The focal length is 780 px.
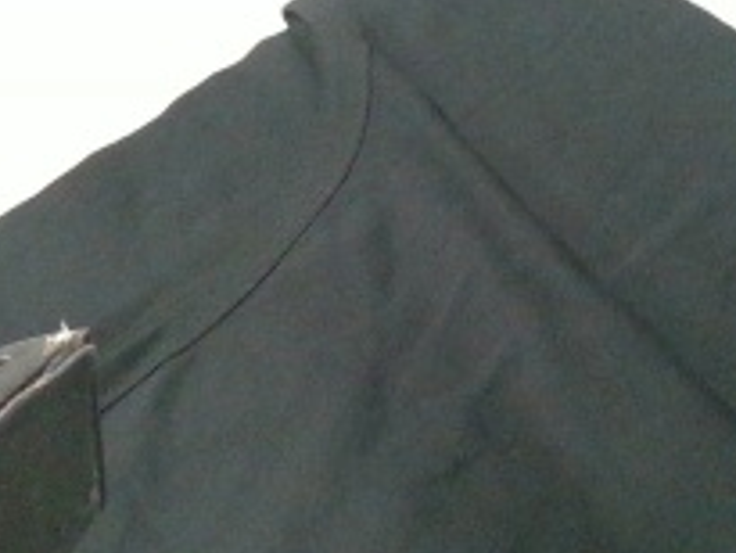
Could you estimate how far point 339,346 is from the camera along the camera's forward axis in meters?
0.231

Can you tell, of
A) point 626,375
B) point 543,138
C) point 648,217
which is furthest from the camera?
point 543,138

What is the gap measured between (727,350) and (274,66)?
0.645ft

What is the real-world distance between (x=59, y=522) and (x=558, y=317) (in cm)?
16.3

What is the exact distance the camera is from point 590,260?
225mm

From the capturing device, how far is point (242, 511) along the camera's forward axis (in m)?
0.211

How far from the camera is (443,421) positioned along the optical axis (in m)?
0.210

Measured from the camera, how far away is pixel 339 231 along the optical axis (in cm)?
25.5

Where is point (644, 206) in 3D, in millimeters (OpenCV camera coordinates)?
(83, -21, 230)

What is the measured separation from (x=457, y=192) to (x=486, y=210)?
1.2cm

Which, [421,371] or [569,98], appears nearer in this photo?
[421,371]

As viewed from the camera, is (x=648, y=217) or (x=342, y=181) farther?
(x=342, y=181)

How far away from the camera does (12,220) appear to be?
297mm

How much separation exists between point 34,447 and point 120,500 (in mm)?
160

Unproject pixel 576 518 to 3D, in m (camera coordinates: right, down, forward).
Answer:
(0.051, 0.060, 0.188)

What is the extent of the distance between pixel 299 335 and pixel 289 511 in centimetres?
5.3

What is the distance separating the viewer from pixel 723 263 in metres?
0.214

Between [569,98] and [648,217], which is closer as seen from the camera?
[648,217]

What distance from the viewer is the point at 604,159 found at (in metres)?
0.243

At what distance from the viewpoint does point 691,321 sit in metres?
0.208

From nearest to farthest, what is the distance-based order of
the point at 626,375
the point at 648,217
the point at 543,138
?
the point at 626,375 < the point at 648,217 < the point at 543,138

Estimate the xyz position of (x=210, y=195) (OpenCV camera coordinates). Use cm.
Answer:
(-5.5, -2.8, 27.7)

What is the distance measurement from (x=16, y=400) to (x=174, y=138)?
237 millimetres
